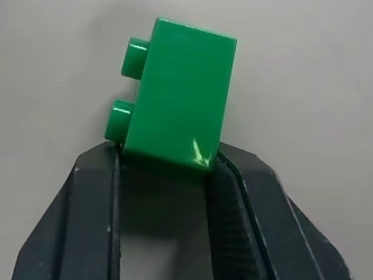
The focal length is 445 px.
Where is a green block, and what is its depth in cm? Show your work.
Location: (177, 98)
Edge pixels: (156, 162), (191, 27)
Size in the image = √((191 − 156)² + (162 − 27)²) = 139 px
Physical size ≈ 3.0 cm
Depth = focal length × physical size ÷ size in the image = 445 × 3.0 ÷ 139 = 9.6 cm
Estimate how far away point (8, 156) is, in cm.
11.1
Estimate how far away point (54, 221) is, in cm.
7.1
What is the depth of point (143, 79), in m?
0.091
